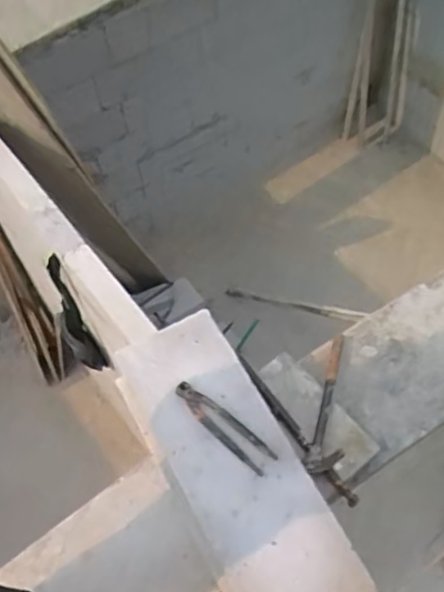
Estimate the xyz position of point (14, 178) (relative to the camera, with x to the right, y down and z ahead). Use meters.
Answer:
(-0.655, -0.367, 2.044)

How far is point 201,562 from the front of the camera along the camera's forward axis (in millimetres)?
1189

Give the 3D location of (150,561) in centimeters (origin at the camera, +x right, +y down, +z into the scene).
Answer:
(-14.3, 52.8, 121.5)

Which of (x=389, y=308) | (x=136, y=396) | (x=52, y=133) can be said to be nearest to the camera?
(x=136, y=396)

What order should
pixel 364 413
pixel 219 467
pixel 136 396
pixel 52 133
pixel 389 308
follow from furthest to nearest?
pixel 52 133, pixel 389 308, pixel 364 413, pixel 136 396, pixel 219 467

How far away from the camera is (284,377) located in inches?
55.33

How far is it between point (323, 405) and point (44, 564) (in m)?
0.654

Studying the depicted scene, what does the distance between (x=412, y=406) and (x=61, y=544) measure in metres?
0.818

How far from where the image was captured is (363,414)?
4.593 feet

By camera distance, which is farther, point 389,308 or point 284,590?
point 389,308

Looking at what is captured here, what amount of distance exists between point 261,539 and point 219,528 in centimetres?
7.3

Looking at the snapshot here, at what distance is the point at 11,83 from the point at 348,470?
5.075ft

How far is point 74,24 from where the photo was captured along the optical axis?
2309 mm

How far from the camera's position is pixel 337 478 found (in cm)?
124.7

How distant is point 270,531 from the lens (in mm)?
1012

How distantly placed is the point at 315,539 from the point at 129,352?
0.501m

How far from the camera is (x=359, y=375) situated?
147.1 cm

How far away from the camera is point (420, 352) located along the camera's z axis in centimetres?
150.2

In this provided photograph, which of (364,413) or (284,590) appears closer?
(284,590)

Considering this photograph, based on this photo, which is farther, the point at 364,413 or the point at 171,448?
the point at 364,413

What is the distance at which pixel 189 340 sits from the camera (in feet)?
3.924

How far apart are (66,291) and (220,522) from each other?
1160 millimetres

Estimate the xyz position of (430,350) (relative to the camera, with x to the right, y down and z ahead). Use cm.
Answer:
(50.8, 13.4, 149.0)
